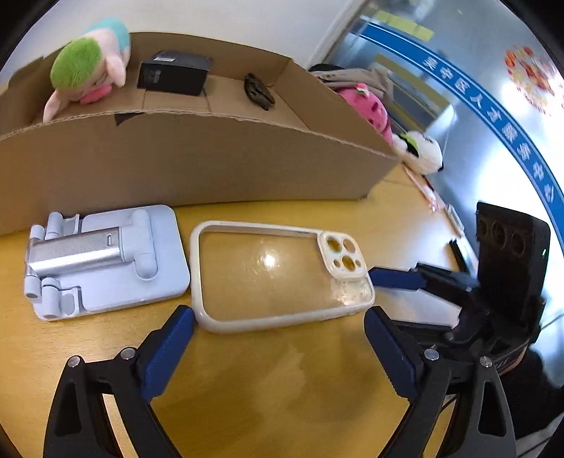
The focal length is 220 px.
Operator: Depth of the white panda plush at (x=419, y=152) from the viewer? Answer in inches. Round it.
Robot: Depth: 21 inches.
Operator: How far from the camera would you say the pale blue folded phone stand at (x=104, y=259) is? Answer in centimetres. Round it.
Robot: That's 9 centimetres.
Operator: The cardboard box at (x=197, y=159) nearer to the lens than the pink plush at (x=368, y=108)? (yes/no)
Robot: yes
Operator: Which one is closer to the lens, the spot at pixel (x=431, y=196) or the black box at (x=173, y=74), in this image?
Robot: It's the black box at (x=173, y=74).
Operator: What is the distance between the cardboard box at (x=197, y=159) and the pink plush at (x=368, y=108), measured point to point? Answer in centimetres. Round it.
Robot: It comes to 49 centimetres.
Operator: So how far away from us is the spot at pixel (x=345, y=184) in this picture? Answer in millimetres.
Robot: Maybe 217 millimetres.
